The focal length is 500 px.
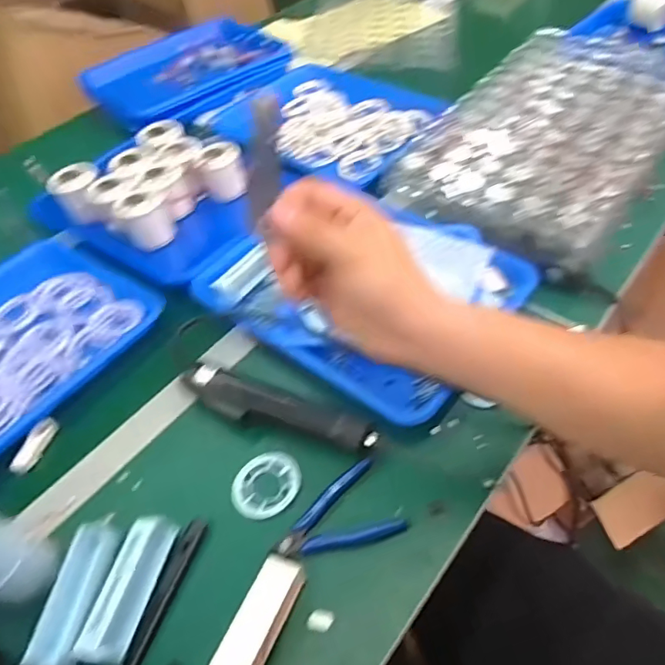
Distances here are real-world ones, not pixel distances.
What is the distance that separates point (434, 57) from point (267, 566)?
0.937 meters

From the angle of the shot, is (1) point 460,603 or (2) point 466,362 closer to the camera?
(2) point 466,362

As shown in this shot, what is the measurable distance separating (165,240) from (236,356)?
0.754 feet

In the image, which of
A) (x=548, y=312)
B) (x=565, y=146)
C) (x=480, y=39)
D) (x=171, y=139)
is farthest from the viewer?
(x=480, y=39)

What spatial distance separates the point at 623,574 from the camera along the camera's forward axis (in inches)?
41.55

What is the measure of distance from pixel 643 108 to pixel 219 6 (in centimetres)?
156.1

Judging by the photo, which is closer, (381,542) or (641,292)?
(381,542)

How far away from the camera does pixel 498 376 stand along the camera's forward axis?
33.7 centimetres

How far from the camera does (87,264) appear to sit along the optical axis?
69.7cm

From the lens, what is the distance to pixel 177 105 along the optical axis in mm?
922

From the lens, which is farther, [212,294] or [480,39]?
[480,39]

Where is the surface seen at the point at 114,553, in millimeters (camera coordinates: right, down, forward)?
(-178, 188, 429)

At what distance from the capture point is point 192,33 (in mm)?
1081

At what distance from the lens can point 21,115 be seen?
1.562 m

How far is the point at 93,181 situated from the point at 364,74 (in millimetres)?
517

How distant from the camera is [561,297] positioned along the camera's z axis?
0.540 meters

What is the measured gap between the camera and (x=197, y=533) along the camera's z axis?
1.433 feet

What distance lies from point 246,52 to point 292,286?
31.76 inches

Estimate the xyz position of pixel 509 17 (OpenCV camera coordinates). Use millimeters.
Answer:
(458, -786, 1271)

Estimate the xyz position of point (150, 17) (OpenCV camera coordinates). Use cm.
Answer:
(-57.3, -101.9, 179.0)

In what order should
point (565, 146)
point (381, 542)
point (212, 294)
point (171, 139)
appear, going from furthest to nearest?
point (171, 139) > point (565, 146) > point (212, 294) > point (381, 542)

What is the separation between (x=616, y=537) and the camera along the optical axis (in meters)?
0.880

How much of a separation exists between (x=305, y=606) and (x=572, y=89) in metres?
0.817
